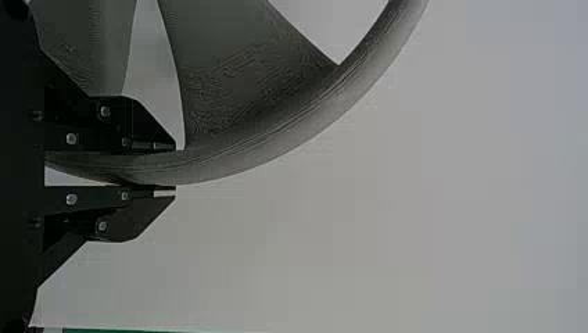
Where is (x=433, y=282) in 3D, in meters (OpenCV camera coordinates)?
(0.130, 0.107, 0.281)

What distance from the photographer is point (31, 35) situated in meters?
0.078

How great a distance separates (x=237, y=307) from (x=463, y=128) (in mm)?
279

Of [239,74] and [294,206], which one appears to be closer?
[239,74]

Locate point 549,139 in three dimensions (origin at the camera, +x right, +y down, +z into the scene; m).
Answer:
(0.240, -0.028, 0.279)

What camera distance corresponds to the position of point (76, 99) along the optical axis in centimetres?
10.7

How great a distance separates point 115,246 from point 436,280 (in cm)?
31.8

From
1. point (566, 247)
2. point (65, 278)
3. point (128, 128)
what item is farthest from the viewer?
point (65, 278)

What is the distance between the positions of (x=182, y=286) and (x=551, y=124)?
1.274 ft

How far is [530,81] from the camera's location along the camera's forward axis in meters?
0.282

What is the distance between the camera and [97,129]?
0.375 ft

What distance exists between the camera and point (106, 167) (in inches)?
4.88

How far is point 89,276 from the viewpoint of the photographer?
11.91 inches

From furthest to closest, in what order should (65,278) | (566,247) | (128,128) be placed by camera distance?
(65,278) > (566,247) > (128,128)

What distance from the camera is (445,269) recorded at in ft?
0.922

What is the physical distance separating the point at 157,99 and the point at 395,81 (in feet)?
0.785

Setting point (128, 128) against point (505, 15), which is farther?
point (505, 15)

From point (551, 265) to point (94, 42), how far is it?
0.393 metres

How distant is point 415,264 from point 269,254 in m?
0.139

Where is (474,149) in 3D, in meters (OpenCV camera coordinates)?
(0.171, -0.019, 0.283)

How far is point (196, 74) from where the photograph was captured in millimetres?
143

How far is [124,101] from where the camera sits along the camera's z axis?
0.119 m
